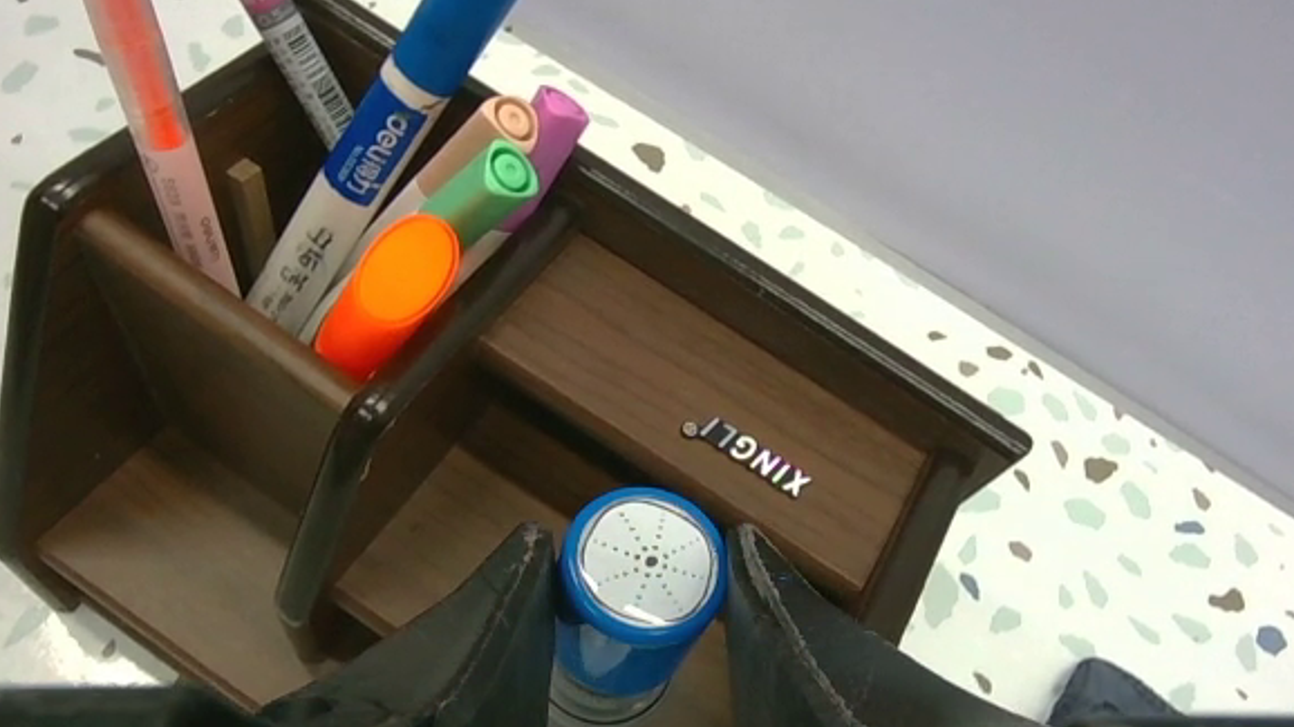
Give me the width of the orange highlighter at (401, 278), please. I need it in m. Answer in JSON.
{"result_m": 0.015}
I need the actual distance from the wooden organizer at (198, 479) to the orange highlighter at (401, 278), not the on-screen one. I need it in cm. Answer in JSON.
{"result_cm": 11.2}
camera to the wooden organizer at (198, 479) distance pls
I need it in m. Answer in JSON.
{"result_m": 0.233}
